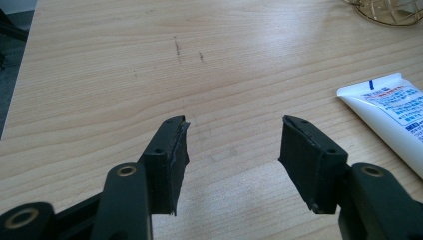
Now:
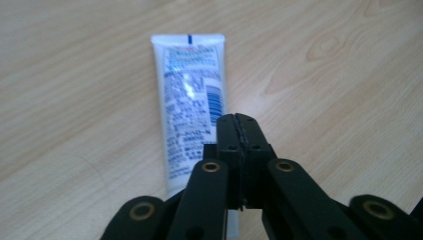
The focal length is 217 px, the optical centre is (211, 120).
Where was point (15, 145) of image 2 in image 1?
[251, 142]
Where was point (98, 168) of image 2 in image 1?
hidden
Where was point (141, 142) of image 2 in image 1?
hidden
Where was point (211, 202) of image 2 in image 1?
on the gripper
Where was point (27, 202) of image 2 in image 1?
[266, 199]
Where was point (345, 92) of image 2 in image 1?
out of view
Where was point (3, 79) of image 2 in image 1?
[239, 83]
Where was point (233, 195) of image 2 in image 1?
on the gripper
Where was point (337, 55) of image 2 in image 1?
out of view
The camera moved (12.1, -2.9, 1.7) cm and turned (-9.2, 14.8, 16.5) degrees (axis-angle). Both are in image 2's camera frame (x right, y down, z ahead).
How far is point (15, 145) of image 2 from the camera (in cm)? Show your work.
In image 1: (251, 142)
Lens distortion: small
Corrected for the turn = (251, 142) rotated by (9.2, -14.8, -16.5) degrees = (195, 103)
Disparity in x = 195 − 15 = 180 px
Pixels from centre = 195 − 211 = -16 px
Depth = (focal length × move right − pixels from centre × move ahead) / disparity = (217 × 12.1 − (-16) × 1.7) / 180 = (2625.7 − (-27.2)) / 180 = 2652.9 / 180 = 14.7 cm
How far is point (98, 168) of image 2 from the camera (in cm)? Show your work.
In image 1: hidden, so can't triangulate
Estimated depth ≈ 14.3 cm
